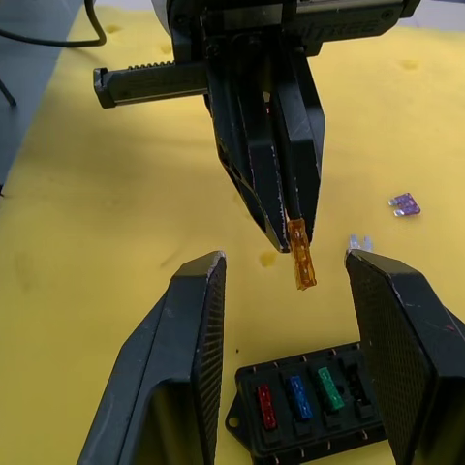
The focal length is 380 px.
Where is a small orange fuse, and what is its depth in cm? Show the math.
Location: (298, 241)
Endpoints: (295, 219), (307, 287)
Span in the image = √((307 − 295)² + (287 − 219)²) = 69 px
Physical span ≈ 2.0 cm
Depth = focal length × physical span / span in the image = 380 × 2.0 / 69 = 11.0 cm
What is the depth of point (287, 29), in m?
0.129
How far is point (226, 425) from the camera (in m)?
0.193
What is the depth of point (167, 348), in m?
0.064
